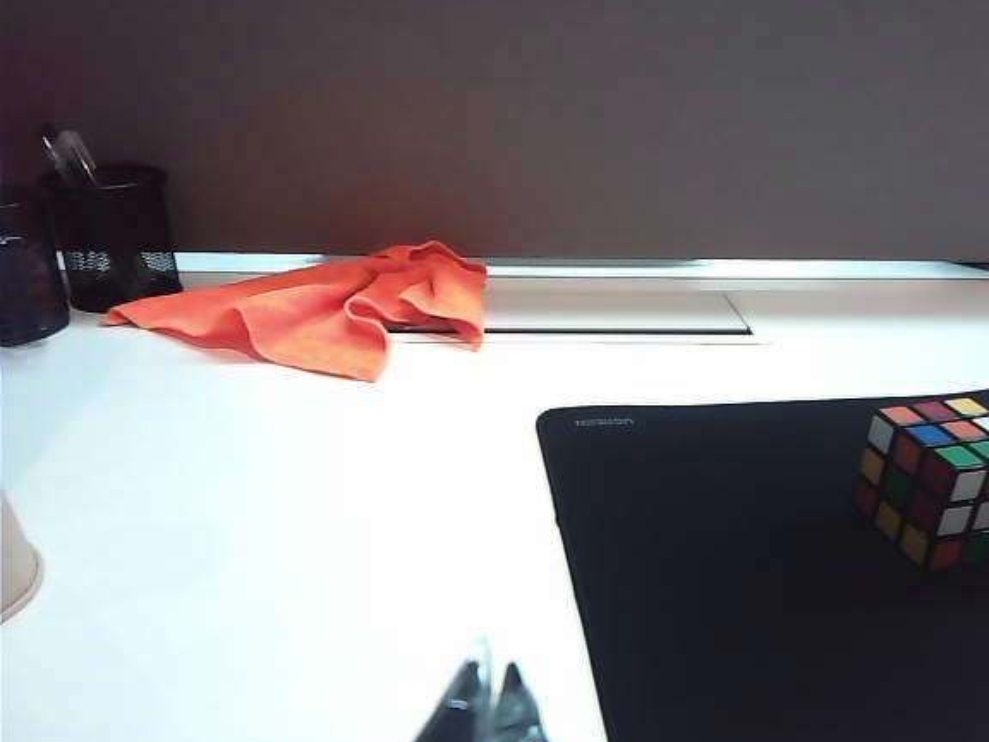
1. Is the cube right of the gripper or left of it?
right
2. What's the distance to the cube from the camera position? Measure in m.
0.341 m
